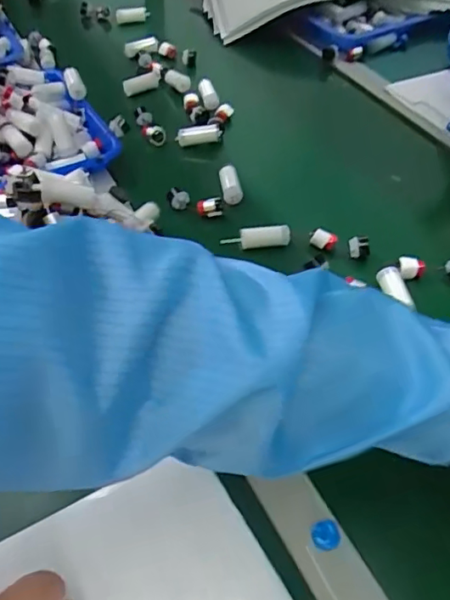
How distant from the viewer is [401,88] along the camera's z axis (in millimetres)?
815

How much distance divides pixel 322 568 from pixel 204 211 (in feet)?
1.277

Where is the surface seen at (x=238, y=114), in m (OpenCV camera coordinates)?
(0.024, -0.346, 1.027)

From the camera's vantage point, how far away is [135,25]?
3.297ft

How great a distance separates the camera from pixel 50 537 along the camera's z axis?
36.8 cm

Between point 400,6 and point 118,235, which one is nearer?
point 118,235

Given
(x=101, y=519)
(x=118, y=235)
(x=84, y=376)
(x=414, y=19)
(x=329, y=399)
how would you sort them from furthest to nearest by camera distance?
(x=414, y=19), (x=101, y=519), (x=329, y=399), (x=118, y=235), (x=84, y=376)

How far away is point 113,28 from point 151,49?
7.43 inches

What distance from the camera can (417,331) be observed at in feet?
1.051

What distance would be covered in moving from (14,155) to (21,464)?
19.08 inches

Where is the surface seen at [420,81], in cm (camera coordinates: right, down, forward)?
(29.7, -33.2, 84.9)

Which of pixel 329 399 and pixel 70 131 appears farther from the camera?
pixel 70 131

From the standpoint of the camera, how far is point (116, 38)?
104.9 centimetres

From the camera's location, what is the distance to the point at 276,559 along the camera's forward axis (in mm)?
355

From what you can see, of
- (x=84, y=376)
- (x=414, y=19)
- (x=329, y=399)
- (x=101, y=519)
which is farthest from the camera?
(x=414, y=19)

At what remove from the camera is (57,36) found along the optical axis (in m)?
1.046

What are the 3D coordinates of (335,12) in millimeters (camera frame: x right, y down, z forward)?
(185, -481, 935)

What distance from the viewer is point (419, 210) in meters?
0.860

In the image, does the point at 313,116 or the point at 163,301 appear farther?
the point at 313,116

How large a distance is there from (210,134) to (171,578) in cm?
51.8

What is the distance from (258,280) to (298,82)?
0.782 metres

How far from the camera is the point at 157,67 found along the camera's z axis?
829 millimetres

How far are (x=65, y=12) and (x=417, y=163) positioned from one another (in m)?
0.698
